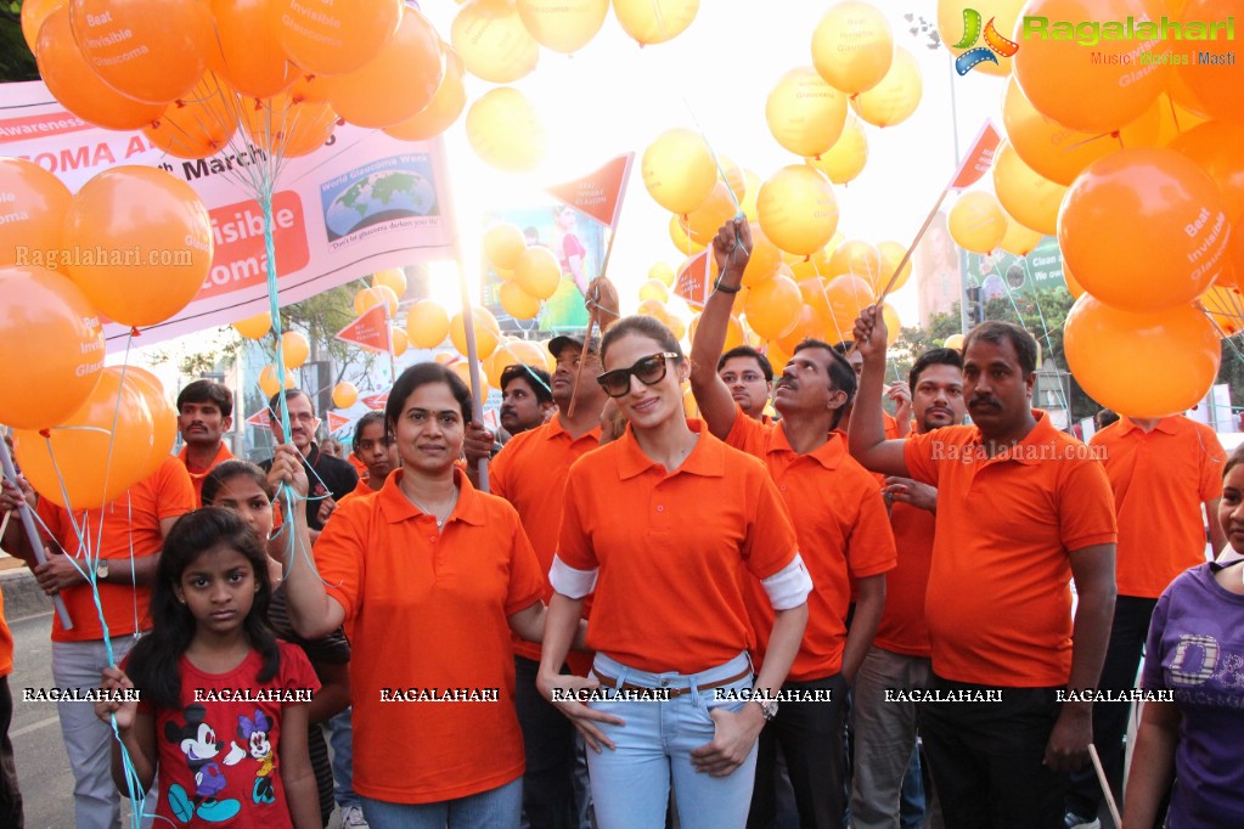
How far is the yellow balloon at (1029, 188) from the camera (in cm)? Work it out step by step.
Opposite edges: (1003, 141), (1056, 234)
Actual size ≈ 40.3 cm
Apparent size = √((1056 - 1003)² + (234 - 141)²) = 107 px
Focal length ≈ 900 px
Depth = focal length × actual size / apparent size = 900 × 40.3 / 107 = 339.0 cm
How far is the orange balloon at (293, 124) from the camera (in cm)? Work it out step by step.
Opposite edges: (240, 118), (336, 118)
Actual size ≈ 35.8 cm
Apparent size = 336 - 240 = 96 px
Depth = focal length × actual size / apparent size = 900 × 35.8 / 96 = 335.6 cm
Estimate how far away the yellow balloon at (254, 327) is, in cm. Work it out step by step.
Opposite edges: (234, 328), (271, 316)
Actual size ≈ 28.2 cm
Apparent size = √((271 - 234)² + (328 - 316)²) = 39 px
Depth = focal length × actual size / apparent size = 900 × 28.2 / 39 = 650.8 cm
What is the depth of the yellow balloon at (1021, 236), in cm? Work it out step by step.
Opposite edges: (1007, 218), (1042, 238)
Actual size ≈ 25.9 cm
Apparent size = √((1042 - 1007)² + (238 - 218)²) = 40 px
Depth = focal length × actual size / apparent size = 900 × 25.9 / 40 = 582.8 cm
